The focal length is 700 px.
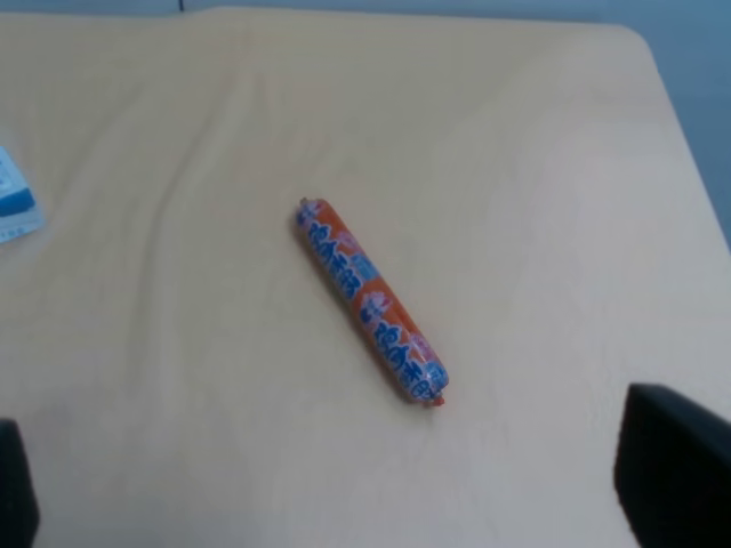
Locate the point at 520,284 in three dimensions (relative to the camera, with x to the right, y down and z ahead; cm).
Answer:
(9.9, -0.3, 46.8)

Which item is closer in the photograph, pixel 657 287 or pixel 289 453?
pixel 289 453

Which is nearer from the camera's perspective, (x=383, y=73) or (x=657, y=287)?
(x=657, y=287)

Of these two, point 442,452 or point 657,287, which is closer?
point 442,452

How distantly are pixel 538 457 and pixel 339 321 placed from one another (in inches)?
5.64

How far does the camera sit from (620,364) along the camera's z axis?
0.438 metres

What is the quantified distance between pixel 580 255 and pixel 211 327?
9.98 inches

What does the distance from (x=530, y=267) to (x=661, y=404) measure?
1.240ft

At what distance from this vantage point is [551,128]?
1.836 feet

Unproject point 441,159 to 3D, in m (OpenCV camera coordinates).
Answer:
(0.052, -0.098, 0.530)

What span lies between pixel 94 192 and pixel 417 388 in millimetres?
265

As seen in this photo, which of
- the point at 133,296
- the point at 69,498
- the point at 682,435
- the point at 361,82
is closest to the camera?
the point at 682,435

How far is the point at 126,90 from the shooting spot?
548mm

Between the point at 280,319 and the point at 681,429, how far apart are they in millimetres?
353

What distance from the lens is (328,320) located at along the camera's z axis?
17.35 inches

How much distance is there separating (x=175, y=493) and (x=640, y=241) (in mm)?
349

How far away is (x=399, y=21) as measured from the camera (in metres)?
0.626

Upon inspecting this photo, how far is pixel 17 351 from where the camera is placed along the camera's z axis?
413mm

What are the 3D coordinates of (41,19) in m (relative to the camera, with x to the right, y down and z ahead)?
(-0.278, -0.226, 0.595)

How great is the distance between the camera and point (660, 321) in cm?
46.0

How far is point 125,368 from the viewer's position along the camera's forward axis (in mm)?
411

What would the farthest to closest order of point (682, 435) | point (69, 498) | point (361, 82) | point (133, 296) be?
1. point (361, 82)
2. point (133, 296)
3. point (69, 498)
4. point (682, 435)

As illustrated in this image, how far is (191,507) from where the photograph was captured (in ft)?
1.209
